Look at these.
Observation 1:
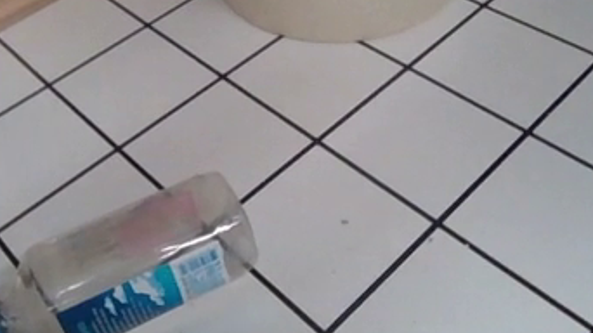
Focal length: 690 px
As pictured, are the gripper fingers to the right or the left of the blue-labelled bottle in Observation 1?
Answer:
right
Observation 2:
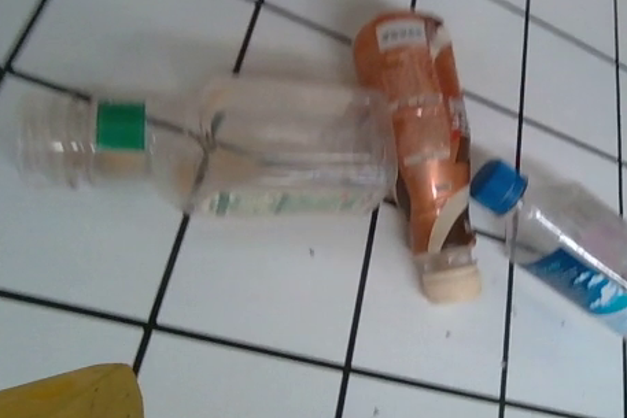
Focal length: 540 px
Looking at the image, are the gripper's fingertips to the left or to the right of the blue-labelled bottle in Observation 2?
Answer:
left
